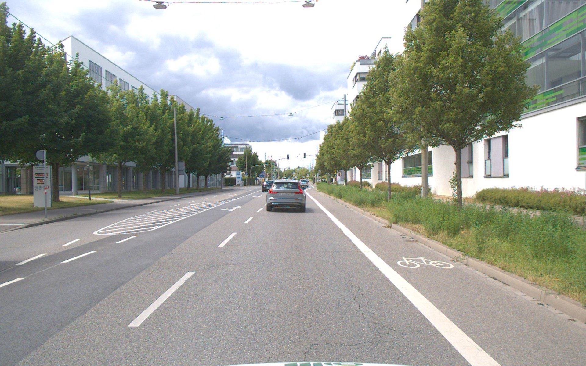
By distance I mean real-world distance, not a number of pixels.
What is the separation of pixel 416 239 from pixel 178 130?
51435 mm

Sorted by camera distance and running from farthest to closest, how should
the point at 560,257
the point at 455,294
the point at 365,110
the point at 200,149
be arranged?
1. the point at 200,149
2. the point at 365,110
3. the point at 560,257
4. the point at 455,294

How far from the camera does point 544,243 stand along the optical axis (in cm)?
838

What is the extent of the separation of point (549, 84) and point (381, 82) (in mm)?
10467

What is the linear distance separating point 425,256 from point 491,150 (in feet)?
75.8

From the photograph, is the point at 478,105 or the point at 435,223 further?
the point at 478,105

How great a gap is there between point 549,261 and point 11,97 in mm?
23958

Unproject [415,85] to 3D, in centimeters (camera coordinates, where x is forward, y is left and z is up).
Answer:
(1420, -338, 260)

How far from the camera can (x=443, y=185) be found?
39.9 meters

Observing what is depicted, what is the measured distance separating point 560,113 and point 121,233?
1931cm

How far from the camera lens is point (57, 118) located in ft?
88.8

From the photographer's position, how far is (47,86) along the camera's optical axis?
26726mm

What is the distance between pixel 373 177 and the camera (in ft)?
246

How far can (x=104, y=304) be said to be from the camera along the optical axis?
6.02 metres

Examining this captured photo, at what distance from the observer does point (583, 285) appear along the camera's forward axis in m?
6.13

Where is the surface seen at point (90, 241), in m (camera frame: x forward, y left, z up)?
(13.13, 5.52, -1.55)

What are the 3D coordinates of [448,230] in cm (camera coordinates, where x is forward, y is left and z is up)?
(1199, -367, -117)

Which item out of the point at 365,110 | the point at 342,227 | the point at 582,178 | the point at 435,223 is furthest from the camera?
the point at 365,110

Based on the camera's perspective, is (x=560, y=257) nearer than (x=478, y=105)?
Yes

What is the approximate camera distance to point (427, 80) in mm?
14358

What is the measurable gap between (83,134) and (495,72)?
24.7 m

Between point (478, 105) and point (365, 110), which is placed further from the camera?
point (365, 110)

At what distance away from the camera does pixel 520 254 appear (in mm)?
8824
